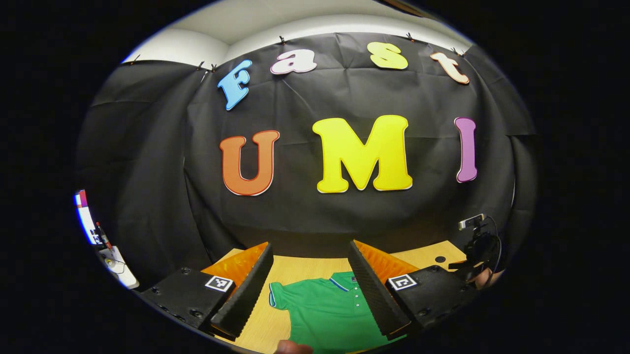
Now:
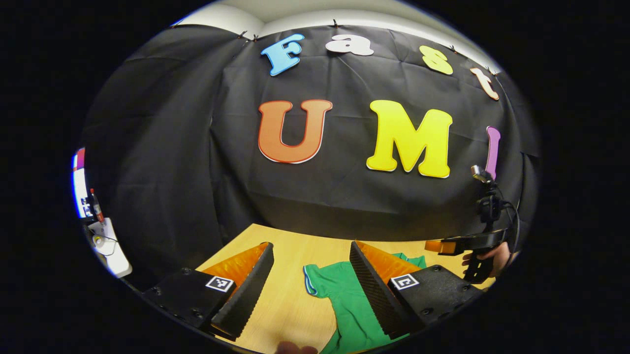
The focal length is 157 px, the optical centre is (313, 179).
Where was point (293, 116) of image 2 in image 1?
[247, 150]
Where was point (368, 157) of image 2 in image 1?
[318, 181]
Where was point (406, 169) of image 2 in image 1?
[360, 187]
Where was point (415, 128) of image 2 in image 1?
[363, 142]
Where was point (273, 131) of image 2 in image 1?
[233, 167]
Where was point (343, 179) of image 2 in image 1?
[297, 205]
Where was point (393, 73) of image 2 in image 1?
[336, 85]
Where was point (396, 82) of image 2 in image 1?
[340, 95]
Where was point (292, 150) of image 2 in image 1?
[251, 183]
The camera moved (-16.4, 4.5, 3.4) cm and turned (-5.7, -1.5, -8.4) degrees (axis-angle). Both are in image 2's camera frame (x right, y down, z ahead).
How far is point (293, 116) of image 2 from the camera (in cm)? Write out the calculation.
Match in image 1: (247, 150)
Lens distortion: too large to triangulate
Depth by eye ≈ 59.9 cm
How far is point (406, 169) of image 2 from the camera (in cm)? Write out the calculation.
Match in image 1: (360, 187)
Lens distortion: too large to triangulate
Depth by eye ≈ 49.8 cm
